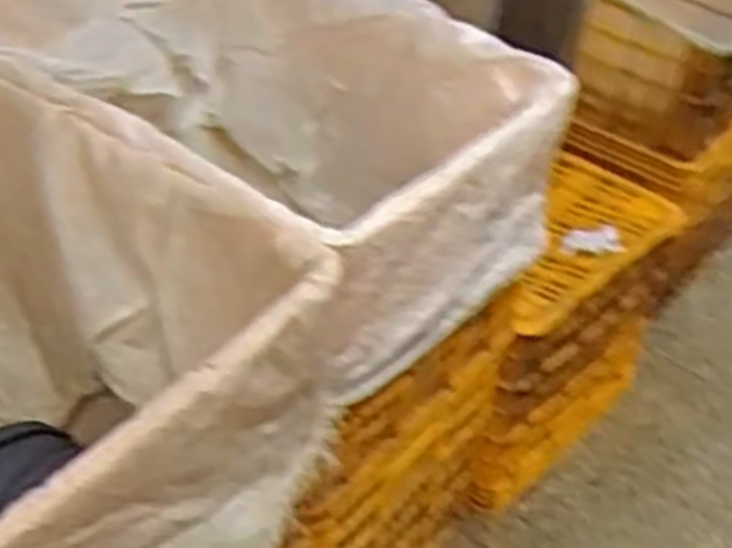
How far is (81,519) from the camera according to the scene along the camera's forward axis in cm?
76.6

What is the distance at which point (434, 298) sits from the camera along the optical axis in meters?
1.18

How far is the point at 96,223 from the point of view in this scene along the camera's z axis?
111.0 cm

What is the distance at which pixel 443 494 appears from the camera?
65.79 inches

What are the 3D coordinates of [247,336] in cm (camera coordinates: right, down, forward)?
(-9.8, 5.2, 88.6)

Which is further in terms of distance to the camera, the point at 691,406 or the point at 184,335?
the point at 691,406

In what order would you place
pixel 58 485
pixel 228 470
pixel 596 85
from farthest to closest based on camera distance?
pixel 596 85 > pixel 228 470 > pixel 58 485

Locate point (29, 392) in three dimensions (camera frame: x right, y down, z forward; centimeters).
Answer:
(-39.1, 13.8, 124.0)

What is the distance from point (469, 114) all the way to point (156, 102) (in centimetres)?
47.6

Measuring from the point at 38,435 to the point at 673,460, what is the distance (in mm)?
1195

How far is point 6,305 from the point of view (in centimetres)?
122.7

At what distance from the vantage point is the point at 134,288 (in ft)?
3.57

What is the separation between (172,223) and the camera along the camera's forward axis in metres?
1.06

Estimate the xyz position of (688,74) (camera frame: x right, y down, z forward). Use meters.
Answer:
(0.568, -0.351, 1.885)

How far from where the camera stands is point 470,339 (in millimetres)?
1395

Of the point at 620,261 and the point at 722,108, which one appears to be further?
the point at 722,108

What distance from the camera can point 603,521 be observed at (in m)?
1.77

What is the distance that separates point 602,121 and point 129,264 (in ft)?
3.87

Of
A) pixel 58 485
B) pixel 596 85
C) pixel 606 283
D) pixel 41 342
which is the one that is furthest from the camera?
pixel 596 85

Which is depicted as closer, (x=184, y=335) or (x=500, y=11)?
(x=184, y=335)

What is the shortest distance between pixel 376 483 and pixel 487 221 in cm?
38.2

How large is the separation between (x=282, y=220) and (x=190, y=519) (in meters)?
0.29

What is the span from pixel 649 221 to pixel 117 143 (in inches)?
40.67
